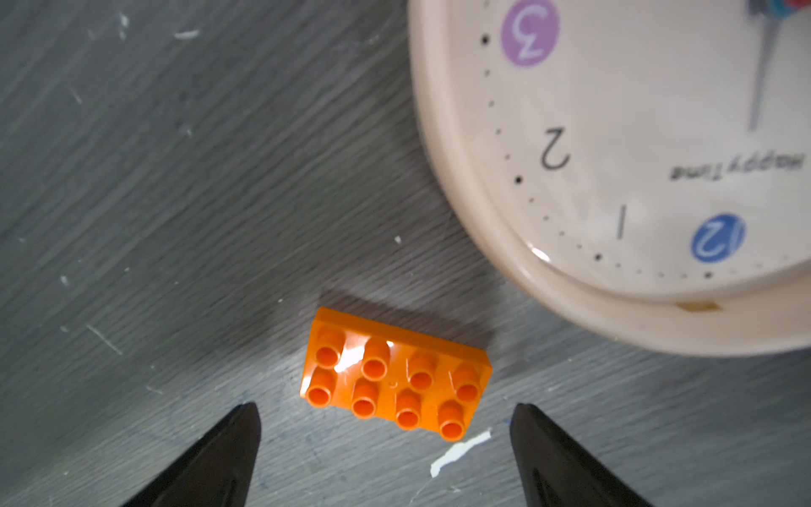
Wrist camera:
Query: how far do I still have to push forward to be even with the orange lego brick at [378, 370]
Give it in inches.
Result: 0.3 in.
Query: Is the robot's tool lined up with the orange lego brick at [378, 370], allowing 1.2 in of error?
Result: Yes.
